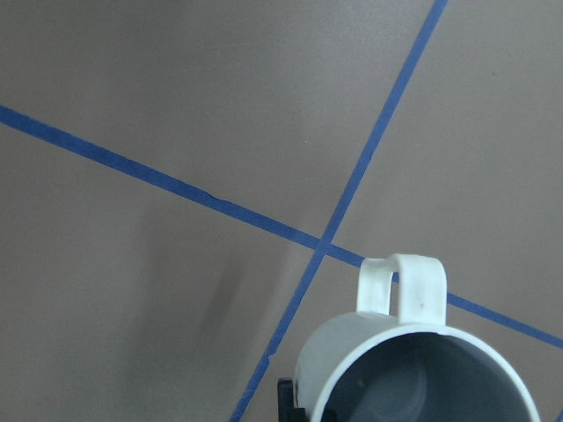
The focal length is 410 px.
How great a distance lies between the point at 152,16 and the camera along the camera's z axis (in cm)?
25.1

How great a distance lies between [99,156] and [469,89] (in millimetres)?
283

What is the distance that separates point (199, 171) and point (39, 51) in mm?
117

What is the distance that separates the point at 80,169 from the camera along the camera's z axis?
26.2 cm

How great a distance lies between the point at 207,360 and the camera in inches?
12.69

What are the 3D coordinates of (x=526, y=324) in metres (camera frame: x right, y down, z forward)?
(0.250, 0.115, 0.415)

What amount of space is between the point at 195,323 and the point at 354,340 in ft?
0.589

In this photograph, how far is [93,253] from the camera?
0.277 metres

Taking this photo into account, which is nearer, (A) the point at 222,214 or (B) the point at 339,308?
(A) the point at 222,214

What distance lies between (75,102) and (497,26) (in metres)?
0.316

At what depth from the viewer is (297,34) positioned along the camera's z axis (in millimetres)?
279

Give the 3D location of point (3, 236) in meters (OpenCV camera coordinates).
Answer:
(-0.177, 0.015, 0.258)

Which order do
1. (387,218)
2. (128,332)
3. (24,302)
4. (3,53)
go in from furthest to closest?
(387,218) → (128,332) → (24,302) → (3,53)

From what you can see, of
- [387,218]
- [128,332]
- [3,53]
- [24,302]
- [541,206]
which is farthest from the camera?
[541,206]

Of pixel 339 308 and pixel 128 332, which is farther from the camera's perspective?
pixel 339 308

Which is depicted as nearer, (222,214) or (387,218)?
(222,214)

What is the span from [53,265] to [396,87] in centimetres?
27.5

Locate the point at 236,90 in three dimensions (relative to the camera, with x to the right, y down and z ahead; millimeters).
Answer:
(-31, -83, 277)

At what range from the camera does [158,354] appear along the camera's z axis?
30.9 cm

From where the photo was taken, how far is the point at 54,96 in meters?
0.248

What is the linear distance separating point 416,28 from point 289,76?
10.4 cm

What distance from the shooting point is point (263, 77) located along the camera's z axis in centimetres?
28.0

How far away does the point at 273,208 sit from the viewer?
12.06 inches
